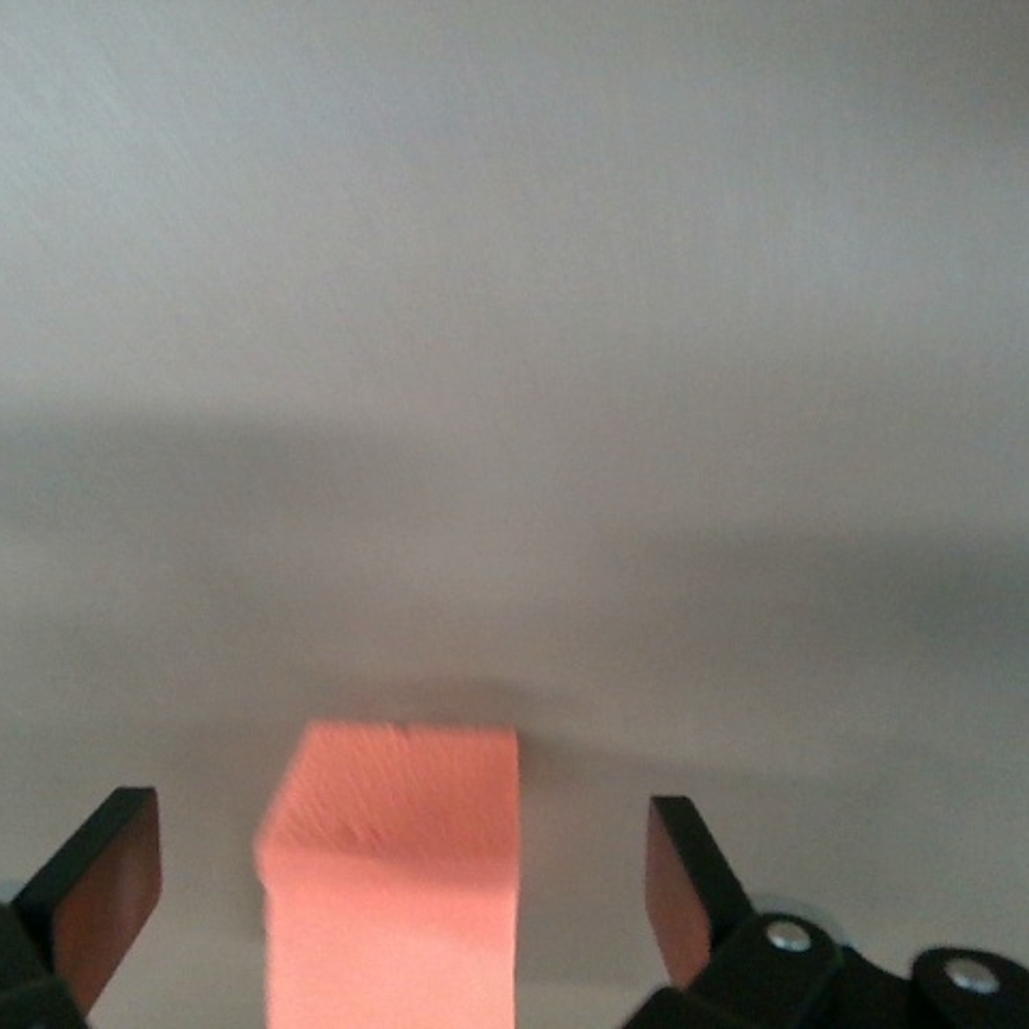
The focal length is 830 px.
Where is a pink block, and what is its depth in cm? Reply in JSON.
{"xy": [391, 834], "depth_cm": 19.4}
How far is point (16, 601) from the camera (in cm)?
23.8
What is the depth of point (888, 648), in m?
0.222
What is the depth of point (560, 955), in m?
0.252
